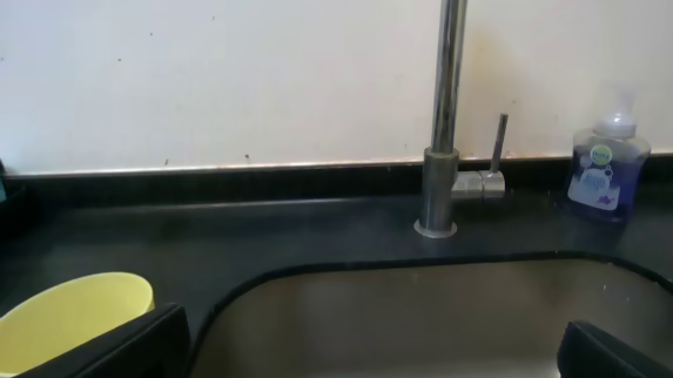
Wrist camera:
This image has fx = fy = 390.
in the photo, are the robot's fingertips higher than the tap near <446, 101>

no

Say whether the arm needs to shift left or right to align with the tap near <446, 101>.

right

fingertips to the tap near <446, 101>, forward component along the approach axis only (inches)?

12.0

